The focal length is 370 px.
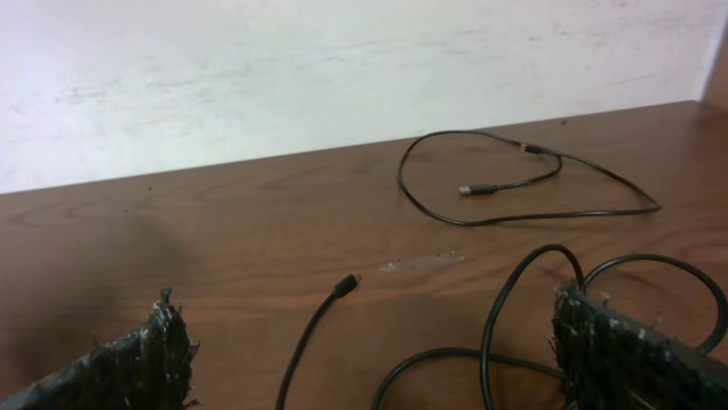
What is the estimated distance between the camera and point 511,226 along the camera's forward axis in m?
0.382

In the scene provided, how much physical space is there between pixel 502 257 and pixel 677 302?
13.0cm

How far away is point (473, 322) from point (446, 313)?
0.87 inches

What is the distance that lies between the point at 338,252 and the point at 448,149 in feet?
0.862

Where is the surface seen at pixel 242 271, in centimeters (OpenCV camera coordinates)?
(-12.0, 6.9, 37.5)

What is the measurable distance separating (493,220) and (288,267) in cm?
21.9

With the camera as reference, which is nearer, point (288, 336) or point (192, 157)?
point (288, 336)

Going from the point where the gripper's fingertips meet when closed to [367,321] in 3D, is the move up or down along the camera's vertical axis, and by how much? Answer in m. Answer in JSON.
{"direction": "down", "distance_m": 0.062}

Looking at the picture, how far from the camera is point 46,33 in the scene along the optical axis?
51.3 cm

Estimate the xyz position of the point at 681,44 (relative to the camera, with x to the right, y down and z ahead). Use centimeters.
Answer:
(48.4, -23.8, 55.1)

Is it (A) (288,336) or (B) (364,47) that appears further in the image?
(B) (364,47)

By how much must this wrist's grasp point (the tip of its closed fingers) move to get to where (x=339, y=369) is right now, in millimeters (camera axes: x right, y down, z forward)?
(-15, 86, 173)

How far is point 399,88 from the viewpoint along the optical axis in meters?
0.569

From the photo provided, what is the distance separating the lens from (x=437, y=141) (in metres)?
0.579

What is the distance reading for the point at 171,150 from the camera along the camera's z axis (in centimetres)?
60.9

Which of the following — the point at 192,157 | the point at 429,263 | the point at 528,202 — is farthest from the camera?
the point at 192,157

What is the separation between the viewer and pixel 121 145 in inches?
23.63

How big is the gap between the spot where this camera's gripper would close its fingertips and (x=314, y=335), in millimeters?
218

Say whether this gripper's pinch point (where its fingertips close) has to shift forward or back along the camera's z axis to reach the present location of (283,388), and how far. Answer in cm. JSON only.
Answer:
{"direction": "forward", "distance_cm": 16.5}

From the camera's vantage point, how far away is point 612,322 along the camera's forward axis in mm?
71

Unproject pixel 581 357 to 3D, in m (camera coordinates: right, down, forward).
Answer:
(0.046, 0.032, 0.076)

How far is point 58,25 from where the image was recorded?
1.667 ft

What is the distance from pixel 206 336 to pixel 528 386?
0.819 ft

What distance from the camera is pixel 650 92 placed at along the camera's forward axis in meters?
0.587

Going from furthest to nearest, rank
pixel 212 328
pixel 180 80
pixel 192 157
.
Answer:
1. pixel 192 157
2. pixel 180 80
3. pixel 212 328

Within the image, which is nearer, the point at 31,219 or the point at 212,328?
the point at 212,328

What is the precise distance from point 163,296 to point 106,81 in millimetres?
399
